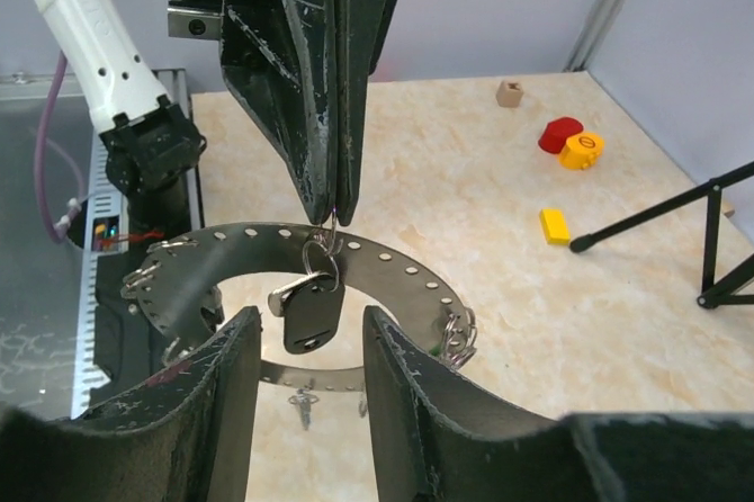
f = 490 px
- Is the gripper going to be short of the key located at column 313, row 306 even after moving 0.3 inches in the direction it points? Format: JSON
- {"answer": true}
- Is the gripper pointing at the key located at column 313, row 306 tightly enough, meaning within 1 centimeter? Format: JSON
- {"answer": false}
